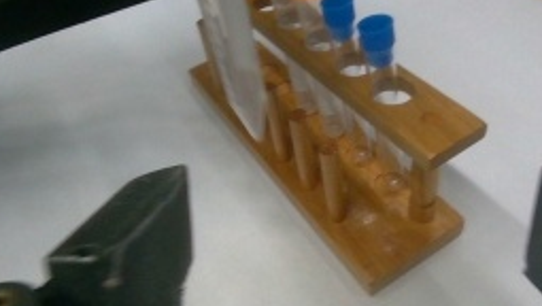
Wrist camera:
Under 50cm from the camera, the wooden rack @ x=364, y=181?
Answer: yes
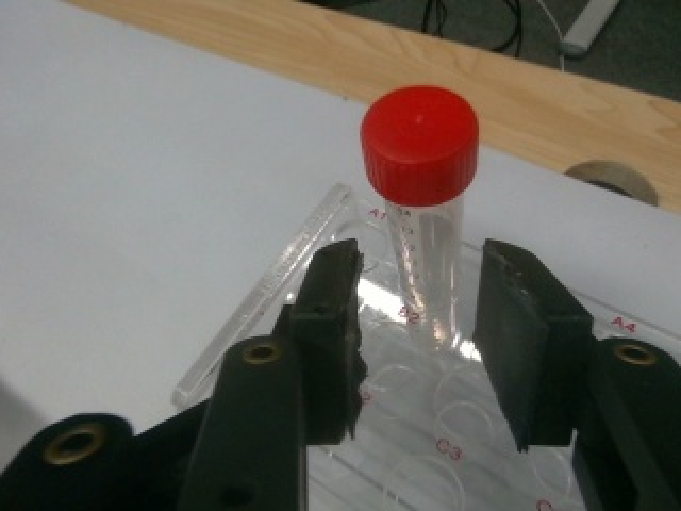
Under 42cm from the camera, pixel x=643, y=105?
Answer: yes
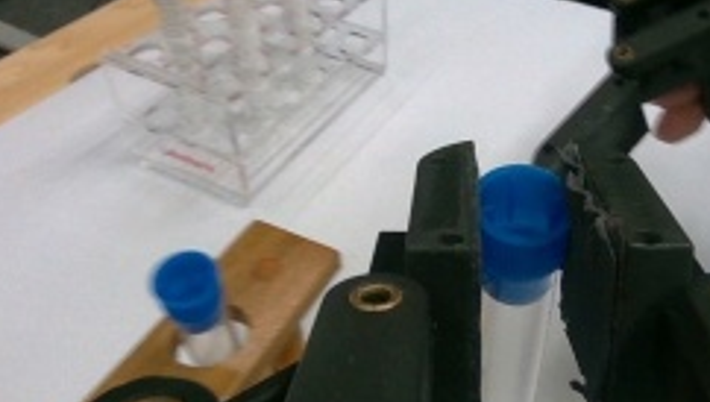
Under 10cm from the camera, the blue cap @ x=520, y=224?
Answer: yes
